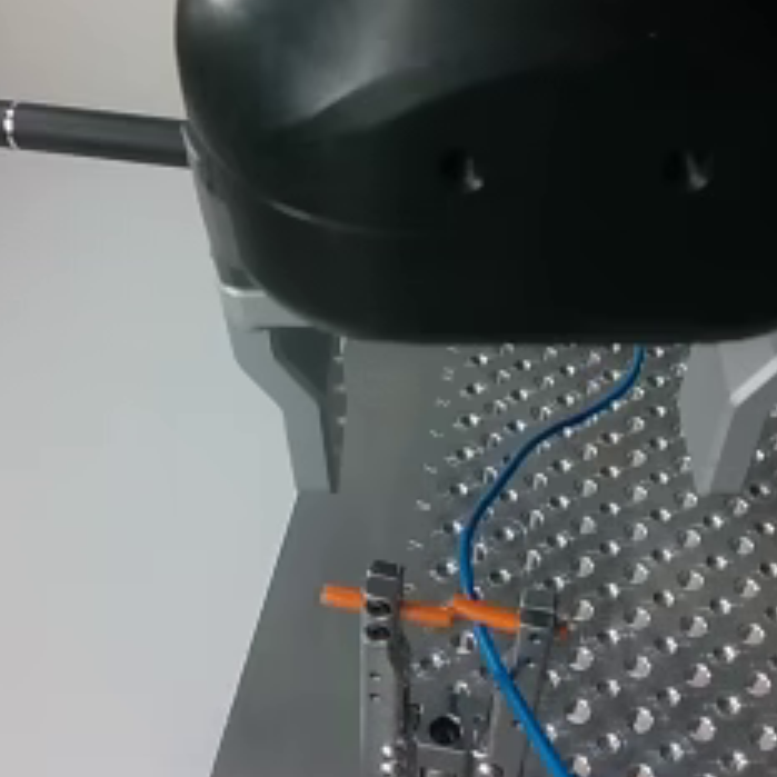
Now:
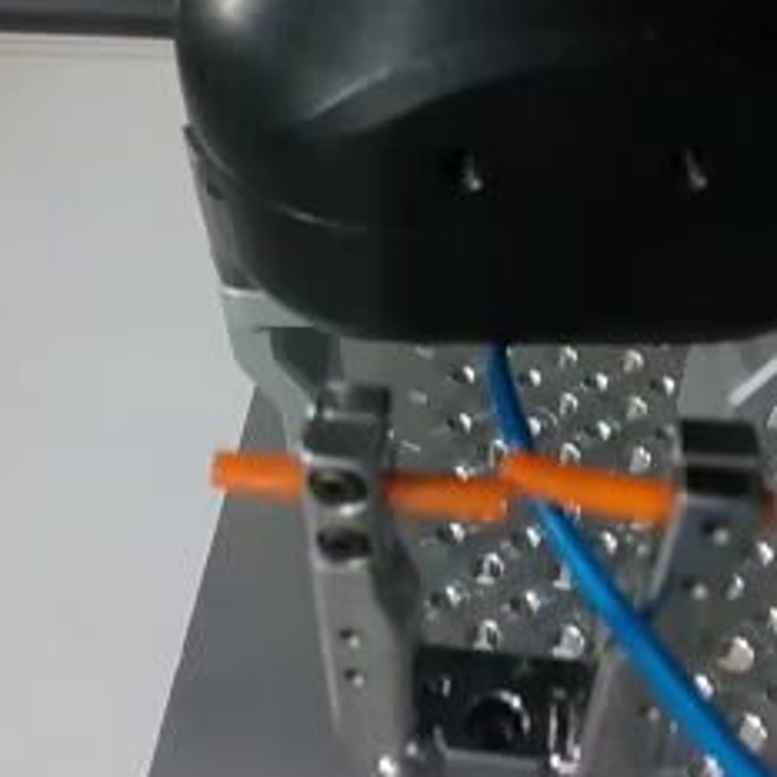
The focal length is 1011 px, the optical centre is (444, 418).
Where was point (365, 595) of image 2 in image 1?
[384, 657]
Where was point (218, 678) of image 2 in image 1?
[262, 710]
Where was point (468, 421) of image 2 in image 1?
[459, 527]
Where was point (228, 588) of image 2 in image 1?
[272, 644]
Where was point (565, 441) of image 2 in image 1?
[531, 548]
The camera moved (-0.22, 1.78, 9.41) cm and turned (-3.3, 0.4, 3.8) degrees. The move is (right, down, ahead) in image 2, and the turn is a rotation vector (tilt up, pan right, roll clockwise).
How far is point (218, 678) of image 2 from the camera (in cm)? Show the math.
Same point in image 1: (262, 710)
Lens distortion: small
Without the rotation = (262, 710) rotated by (3.3, -0.4, -3.8) degrees = (275, 660)
Parallax in x = 275 - 218 = 57 px
Pixels from centre = 275 - 444 = -169 px
Depth = (focal length · move right - pixels from centre · move ahead) / parallax = (1011 · (-0.22) - (-169) · 9.41) / 57 = (-222.42 - (-1590.29)) / 57 = 1367.87 / 57 = 24.0 cm
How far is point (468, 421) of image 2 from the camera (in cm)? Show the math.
Same point in image 1: (459, 527)
Lens distortion: small
Without the rotation = (459, 527) rotated by (3.3, -0.4, -3.8) degrees = (457, 467)
Parallax in y = 467 - 421 = 46 px
Pixels from centre = 467 - 418 = 49 px
Depth = (focal length · move down - pixels from centre · move ahead) / parallax = (1011 · 1.78 - 49 · 9.41) / 46 = (1799.58 - 461.09) / 46 = 1338.49 / 46 = 29.1 cm
